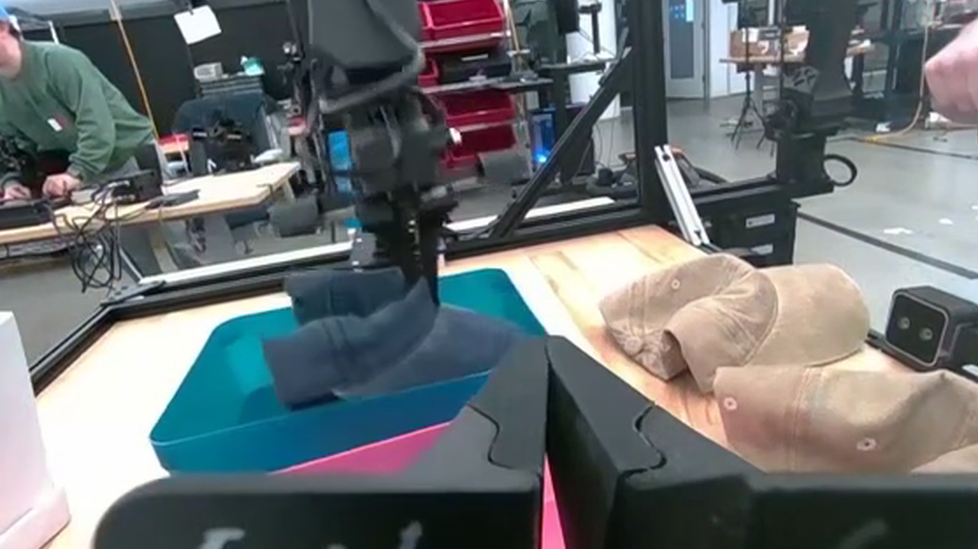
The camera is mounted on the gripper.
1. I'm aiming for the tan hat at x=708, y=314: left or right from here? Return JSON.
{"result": "right"}
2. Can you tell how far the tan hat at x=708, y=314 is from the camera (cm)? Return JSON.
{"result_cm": 40.1}
